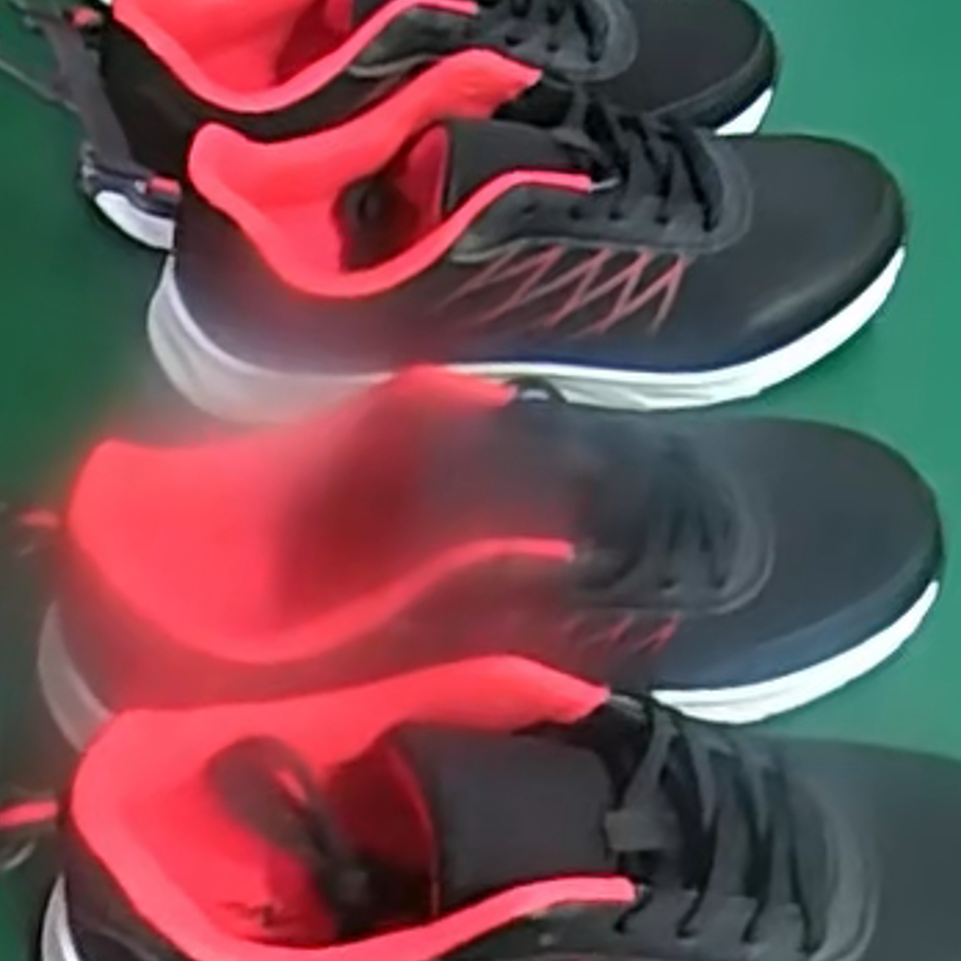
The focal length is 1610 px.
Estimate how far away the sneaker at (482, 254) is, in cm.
54.9
